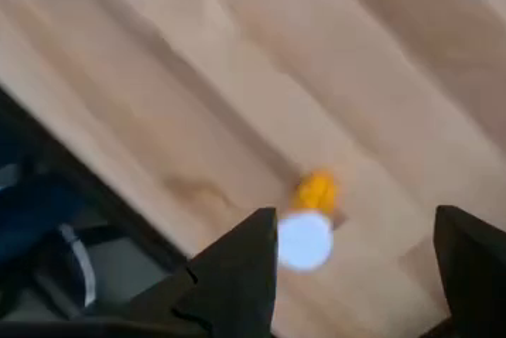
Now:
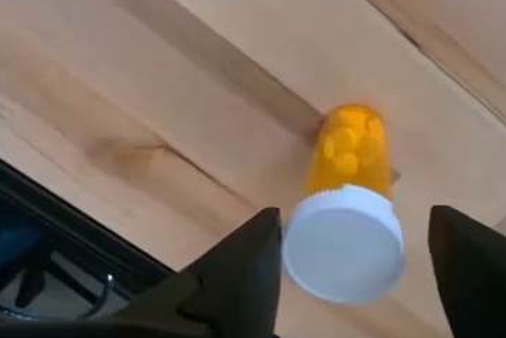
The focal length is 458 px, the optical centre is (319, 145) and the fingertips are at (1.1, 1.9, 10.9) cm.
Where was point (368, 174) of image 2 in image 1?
[327, 215]
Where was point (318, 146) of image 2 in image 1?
[298, 194]
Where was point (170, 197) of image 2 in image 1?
[206, 217]
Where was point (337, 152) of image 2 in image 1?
[309, 198]
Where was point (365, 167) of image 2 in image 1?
[325, 210]
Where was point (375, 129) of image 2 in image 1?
[332, 187]
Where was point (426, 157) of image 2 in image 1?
[362, 209]
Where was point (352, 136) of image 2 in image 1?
[317, 189]
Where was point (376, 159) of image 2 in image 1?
[333, 206]
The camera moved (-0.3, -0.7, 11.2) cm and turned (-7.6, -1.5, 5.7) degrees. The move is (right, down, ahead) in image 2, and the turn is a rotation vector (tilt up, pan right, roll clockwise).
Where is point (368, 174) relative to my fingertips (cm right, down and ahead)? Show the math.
In image 1: (327, 215)
Lens distortion: small, but the parallax is too slight for a reliable depth
Depth by eye: about 10.8 cm
Right of the camera = (x - centre x) * depth / focal length = (368 - 319) * 10.8 / 458 = 1.2 cm
Down from the camera = (y - centre y) * depth / focal length = (174 - 145) * 10.8 / 458 = 0.7 cm
Offset = (right, down, depth) - fingertips = (1.2, 0.7, 10.8) - (1.1, 1.9, 10.9) = (0.1, -1.2, -0.1) cm
Between the fingers? maybe
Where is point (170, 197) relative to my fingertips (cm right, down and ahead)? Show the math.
In image 1: (206, 217)
Lens distortion: small
With the camera's turn undone = (206, 217) rotated by (7.6, 1.5, -5.7) degrees = (225, 166)
Parallax in x = 225 - 170 = 55 px
Pixels from centre = 225 - 319 = -94 px
Depth = (focal length * move right - pixels from centre * move ahead) / parallax = (458 * (-0.3) - (-94) * 11.2) / 55 = (-137.4 - (-1052.8)) / 55 = 915.4 / 55 = 16.6 cm
Right of the camera = (x - centre x) * depth / focal length = (170 - 319) * 16.6 / 458 = -5.4 cm
Down from the camera = (y - centre y) * depth / focal length = (197 - 145) * 16.6 / 458 = 1.9 cm
Offset = (right, down, depth) - fingertips = (-5.4, 1.9, 16.6) - (1.1, 1.9, 10.9) = (-6.5, 0.0, 5.7) cm
Between the fingers? no
